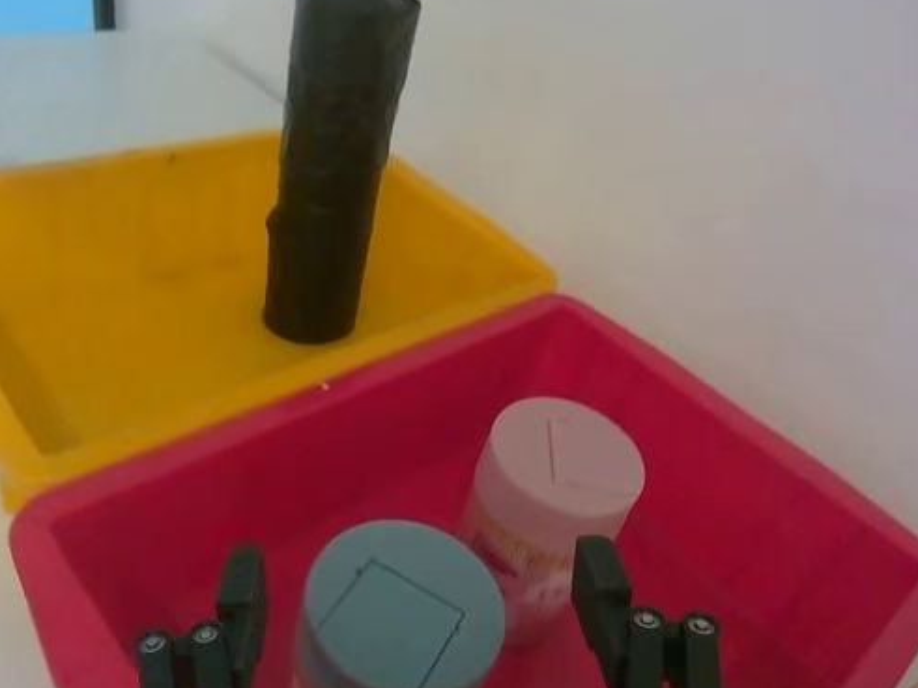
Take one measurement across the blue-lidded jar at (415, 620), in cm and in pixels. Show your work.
True span ≈ 4.9 cm
Endpoints: (303, 620), (505, 620)
Span in pixels = 505 - 303 = 202 px
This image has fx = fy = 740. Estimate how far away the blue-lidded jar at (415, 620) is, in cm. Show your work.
Depth = focal length × true span / span in pixels = 740 × 4.9 / 202 = 18.0 cm
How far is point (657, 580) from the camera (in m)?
0.30
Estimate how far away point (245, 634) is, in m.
0.15
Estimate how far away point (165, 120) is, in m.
0.54
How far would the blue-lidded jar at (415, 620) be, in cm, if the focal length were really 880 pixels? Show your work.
Depth = focal length × true span / span in pixels = 880 × 4.9 / 202 = 21.3 cm
